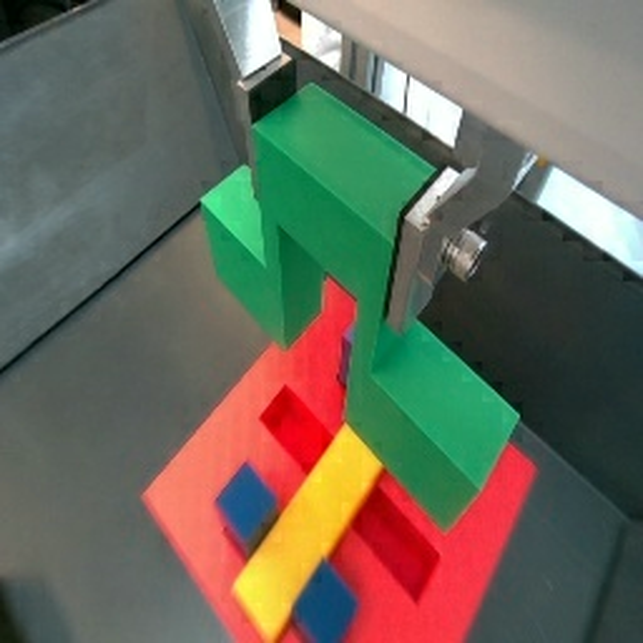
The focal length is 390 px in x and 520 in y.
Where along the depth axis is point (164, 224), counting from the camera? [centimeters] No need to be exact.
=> Depth: 50cm.
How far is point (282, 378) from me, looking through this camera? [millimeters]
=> Roughly 358mm.
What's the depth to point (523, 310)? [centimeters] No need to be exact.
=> That's 35cm.
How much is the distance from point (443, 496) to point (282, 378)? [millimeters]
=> About 217mm, straight-line.
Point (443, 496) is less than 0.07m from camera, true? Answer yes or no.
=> No
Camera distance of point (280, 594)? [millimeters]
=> Close to 257mm.
